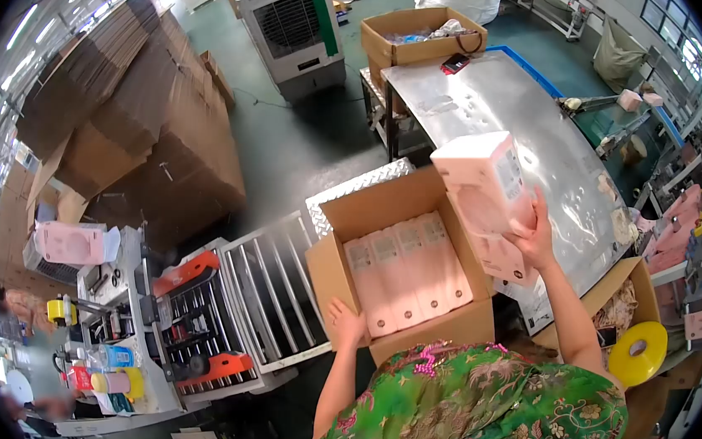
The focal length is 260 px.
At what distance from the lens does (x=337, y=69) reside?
5.893 feet

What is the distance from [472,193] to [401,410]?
0.379 metres

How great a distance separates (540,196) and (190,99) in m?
1.635

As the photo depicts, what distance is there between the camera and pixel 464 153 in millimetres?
406

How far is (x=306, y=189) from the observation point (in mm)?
1678

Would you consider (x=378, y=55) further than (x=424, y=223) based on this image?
Yes

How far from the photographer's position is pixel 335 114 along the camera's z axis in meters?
1.999

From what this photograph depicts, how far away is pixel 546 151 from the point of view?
0.726 m

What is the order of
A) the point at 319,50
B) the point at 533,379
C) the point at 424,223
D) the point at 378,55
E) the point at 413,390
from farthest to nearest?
the point at 319,50 > the point at 378,55 > the point at 424,223 > the point at 413,390 > the point at 533,379

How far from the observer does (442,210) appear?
33.68 inches

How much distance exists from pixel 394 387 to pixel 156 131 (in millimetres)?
1217

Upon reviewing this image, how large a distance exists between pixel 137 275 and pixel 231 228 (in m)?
1.133

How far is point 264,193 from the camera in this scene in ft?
5.653

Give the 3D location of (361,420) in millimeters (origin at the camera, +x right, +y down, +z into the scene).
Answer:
(13, 239, 238)

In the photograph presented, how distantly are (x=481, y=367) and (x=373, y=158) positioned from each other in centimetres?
158.4

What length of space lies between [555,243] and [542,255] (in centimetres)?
32.2

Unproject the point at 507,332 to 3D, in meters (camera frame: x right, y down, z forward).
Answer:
(0.608, 0.438, 0.794)

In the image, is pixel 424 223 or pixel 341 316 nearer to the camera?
pixel 341 316

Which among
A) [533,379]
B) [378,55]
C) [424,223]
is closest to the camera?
[533,379]

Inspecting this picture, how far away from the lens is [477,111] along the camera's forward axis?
0.824 meters

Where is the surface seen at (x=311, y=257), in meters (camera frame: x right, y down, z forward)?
(-0.121, 0.115, 0.782)

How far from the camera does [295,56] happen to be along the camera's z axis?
5.003 feet

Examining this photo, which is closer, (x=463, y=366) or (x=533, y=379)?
(x=533, y=379)
